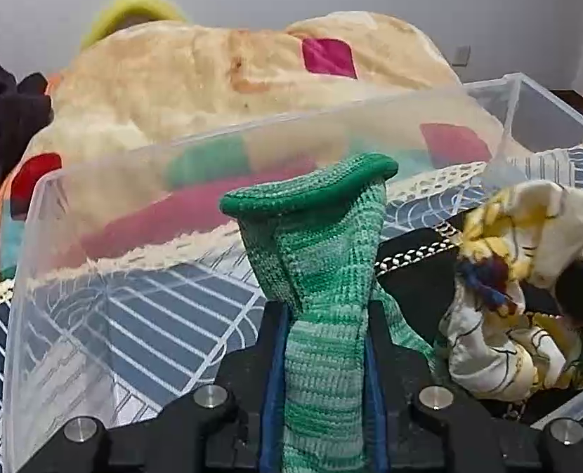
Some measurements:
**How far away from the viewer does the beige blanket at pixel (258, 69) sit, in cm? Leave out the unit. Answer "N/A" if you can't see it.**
58.8

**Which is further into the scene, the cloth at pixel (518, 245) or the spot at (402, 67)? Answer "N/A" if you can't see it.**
spot at (402, 67)

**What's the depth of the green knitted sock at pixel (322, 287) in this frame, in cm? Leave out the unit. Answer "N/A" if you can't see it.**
11.2

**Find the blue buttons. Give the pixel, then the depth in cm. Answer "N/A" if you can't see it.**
N/A

